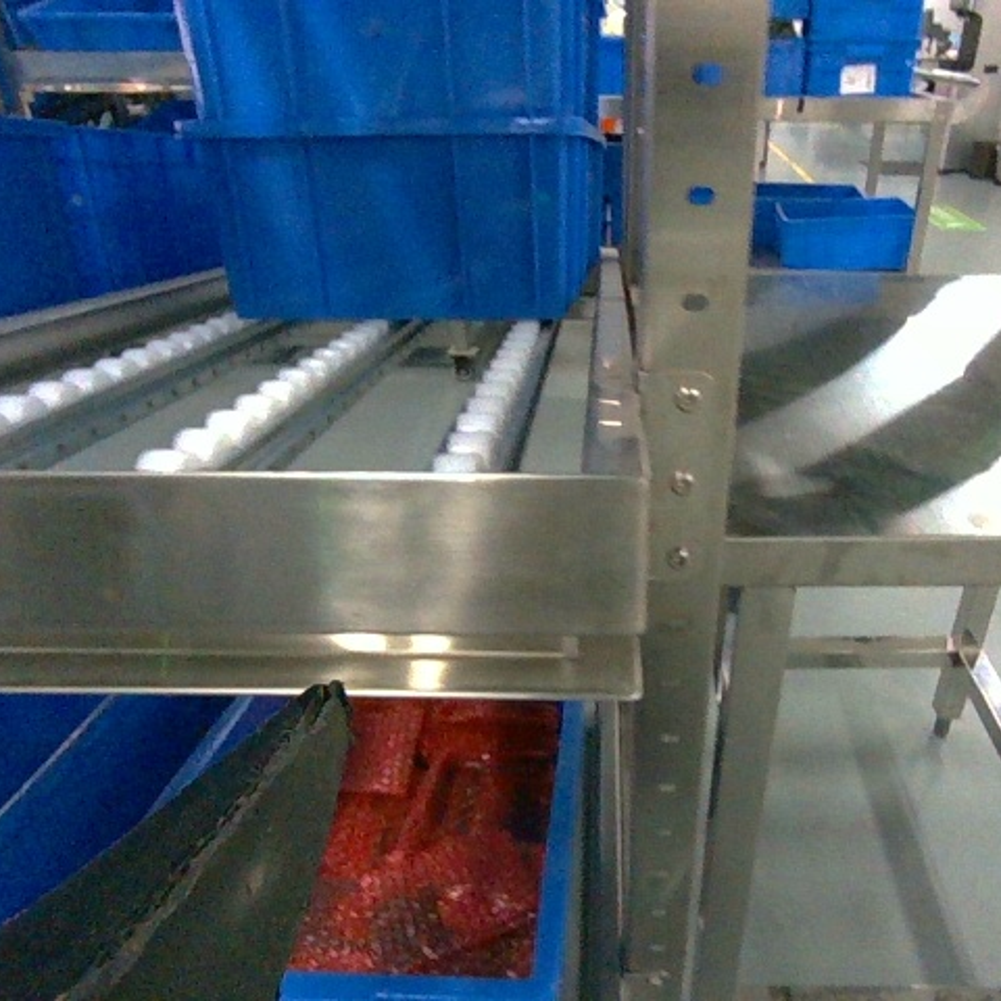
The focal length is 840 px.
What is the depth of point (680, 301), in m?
0.397
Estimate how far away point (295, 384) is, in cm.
55.8
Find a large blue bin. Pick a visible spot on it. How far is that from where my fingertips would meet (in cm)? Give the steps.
Where the fingertips would meet: at (675, 707), depth ≈ 10.1 cm
Large blue bin: at (459, 220), depth ≈ 73.2 cm
Ahead = object depth - fingertip depth = 73.2 - 10.1 = 63.1 cm
Right of the fingertips ≈ -13.3 cm
Down from the fingertips ≈ -28.4 cm
Straight-line distance = √(ahead² + right² + down²) = √(63.1² + (-13.3)² + (-28.4)²) = 70.5 cm
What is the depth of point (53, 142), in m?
0.742
